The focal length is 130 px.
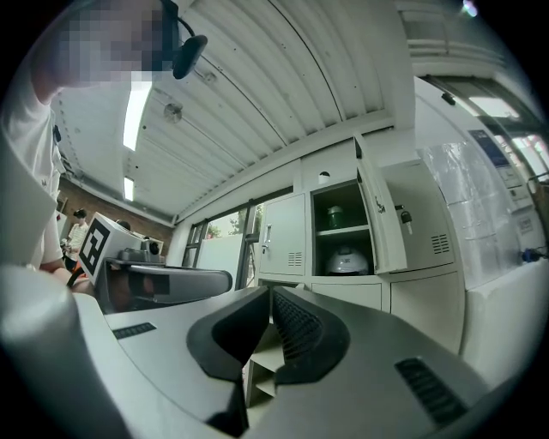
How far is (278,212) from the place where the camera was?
74.6 centimetres

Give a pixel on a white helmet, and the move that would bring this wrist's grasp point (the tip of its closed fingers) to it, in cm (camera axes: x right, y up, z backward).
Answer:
(347,260), offset (36.9, -13.3, -44.1)

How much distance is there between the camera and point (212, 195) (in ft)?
8.161

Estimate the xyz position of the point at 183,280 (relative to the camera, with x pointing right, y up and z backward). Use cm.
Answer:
(-8.6, -5.8, -10.4)

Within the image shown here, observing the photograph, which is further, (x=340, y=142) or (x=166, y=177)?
(x=166, y=177)

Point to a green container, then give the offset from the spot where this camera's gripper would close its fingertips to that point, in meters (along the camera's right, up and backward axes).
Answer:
(334,215), offset (0.332, 0.081, -0.515)

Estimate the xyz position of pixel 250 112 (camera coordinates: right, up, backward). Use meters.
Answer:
(-0.235, 1.188, -1.161)

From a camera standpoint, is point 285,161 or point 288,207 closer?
point 288,207

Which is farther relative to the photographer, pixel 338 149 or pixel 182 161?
pixel 182 161

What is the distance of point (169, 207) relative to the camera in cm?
337.6

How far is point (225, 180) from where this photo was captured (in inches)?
89.37

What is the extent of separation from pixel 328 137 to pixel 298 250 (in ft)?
4.240

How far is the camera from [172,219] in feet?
13.126

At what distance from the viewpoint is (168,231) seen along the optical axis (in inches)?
151.55

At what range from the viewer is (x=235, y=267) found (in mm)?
1974

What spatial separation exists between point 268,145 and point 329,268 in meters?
1.608

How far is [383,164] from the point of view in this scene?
0.850 meters

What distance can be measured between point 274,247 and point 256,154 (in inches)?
59.95

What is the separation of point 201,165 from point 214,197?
719 millimetres
